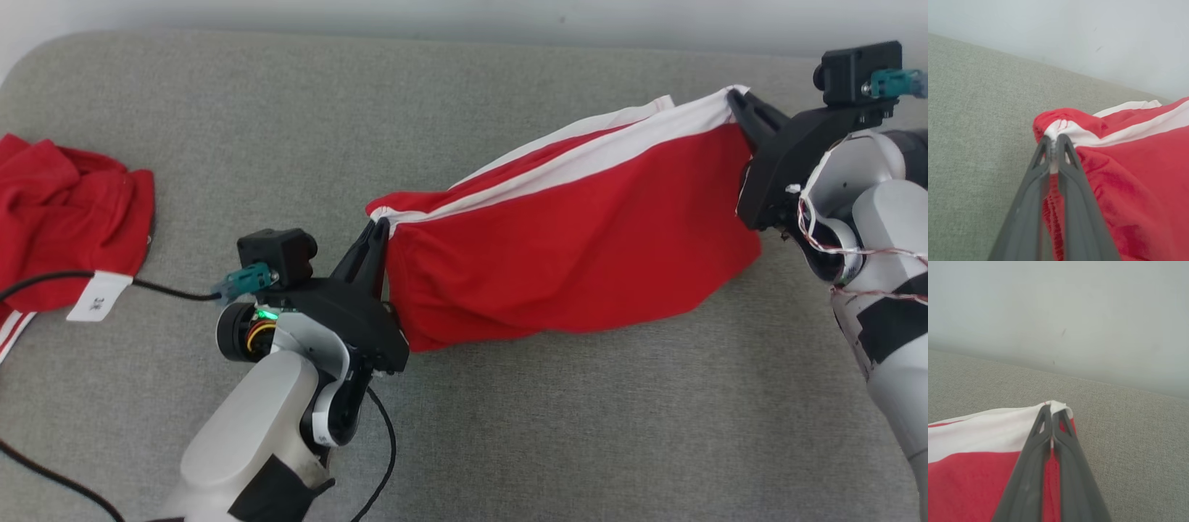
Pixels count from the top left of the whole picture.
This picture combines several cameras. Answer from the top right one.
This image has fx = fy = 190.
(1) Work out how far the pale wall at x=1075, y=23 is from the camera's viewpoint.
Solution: 0.401 m.
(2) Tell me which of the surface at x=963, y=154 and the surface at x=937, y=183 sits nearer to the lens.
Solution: The surface at x=937, y=183.
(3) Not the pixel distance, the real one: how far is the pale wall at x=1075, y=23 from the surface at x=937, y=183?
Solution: 0.399 m.
